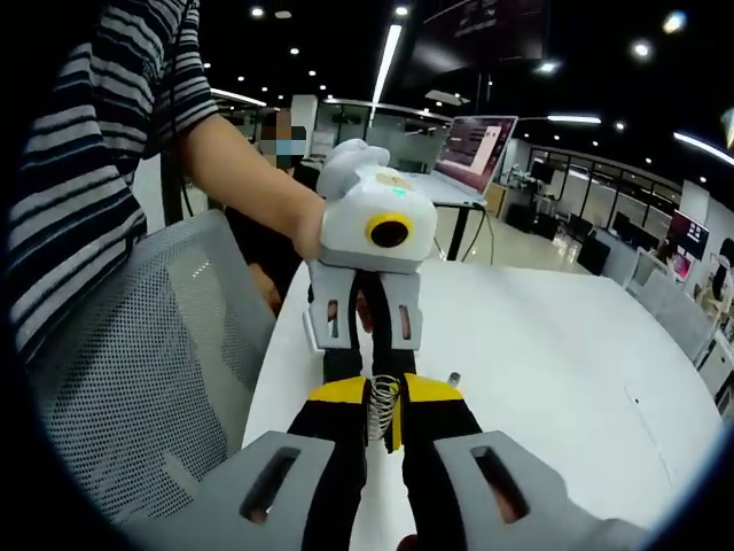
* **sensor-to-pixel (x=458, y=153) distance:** 66.3 centimeters
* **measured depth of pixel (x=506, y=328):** 37.1 centimeters
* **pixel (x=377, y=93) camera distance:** 420.7 centimeters
